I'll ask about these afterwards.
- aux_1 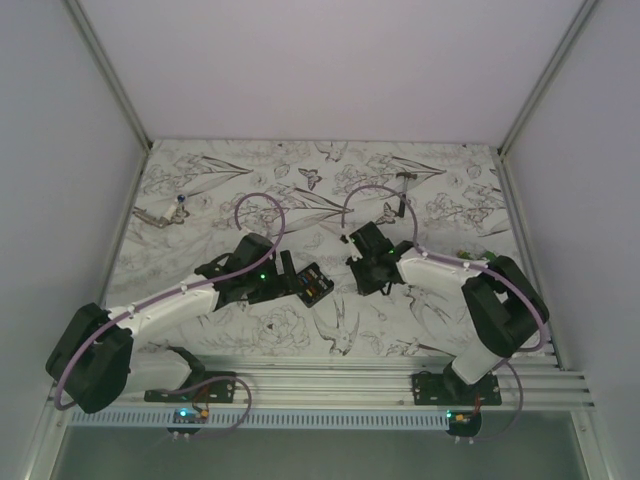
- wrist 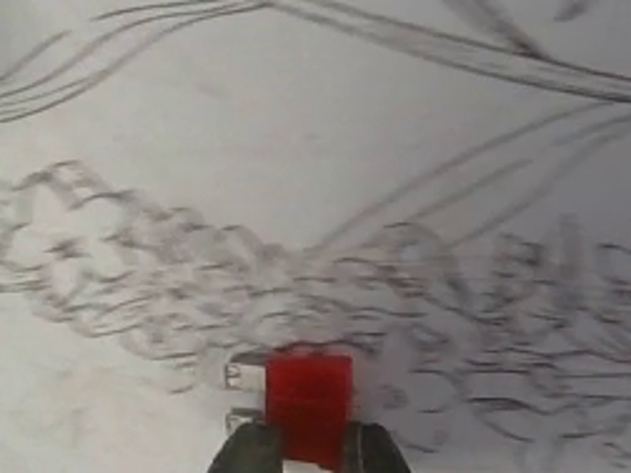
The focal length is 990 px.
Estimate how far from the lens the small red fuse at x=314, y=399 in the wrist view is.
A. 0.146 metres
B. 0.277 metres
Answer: A. 0.146 metres
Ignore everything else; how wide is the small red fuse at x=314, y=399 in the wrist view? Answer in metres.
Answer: 0.013 metres
